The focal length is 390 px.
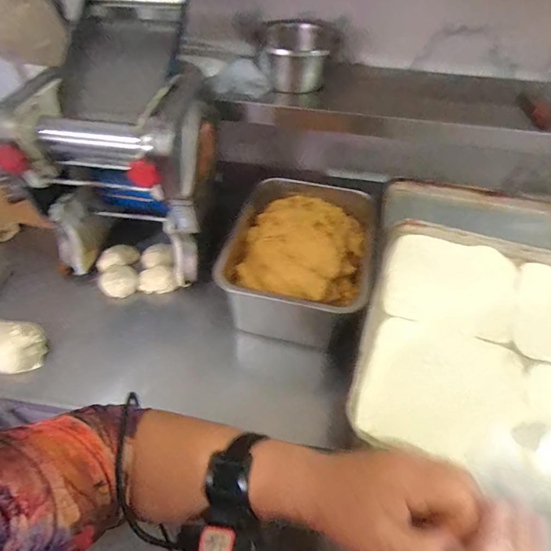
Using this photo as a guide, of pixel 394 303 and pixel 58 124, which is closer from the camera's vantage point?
pixel 394 303

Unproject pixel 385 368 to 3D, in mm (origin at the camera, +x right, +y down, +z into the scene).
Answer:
(137, 117, 485)

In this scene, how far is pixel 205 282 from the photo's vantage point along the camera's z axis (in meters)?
0.809

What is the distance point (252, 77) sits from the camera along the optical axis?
83.2cm

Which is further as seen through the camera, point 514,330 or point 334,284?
point 334,284

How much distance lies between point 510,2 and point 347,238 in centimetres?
65.1

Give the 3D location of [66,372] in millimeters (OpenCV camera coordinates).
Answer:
(-425, 198, 785)

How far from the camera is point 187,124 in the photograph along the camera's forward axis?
2.094 feet

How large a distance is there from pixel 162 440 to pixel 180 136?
43.5cm

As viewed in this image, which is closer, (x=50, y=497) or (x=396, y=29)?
(x=50, y=497)

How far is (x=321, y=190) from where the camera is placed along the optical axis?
88.7 centimetres

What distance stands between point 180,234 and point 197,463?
464mm

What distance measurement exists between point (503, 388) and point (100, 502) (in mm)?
454

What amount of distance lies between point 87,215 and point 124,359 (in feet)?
1.012

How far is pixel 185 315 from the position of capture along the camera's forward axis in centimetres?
81.7

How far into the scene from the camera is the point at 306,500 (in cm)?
27.1

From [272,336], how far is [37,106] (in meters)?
0.548

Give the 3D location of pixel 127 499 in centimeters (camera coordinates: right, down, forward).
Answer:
(-12.4, 18.7, 31.8)

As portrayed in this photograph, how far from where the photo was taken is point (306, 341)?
76.7 cm

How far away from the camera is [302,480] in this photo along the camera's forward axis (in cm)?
28.0

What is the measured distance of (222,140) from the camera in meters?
0.933

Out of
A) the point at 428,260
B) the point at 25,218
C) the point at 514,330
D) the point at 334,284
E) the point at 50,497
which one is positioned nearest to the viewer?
the point at 50,497

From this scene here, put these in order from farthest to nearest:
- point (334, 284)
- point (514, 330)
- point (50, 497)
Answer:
point (334, 284)
point (514, 330)
point (50, 497)
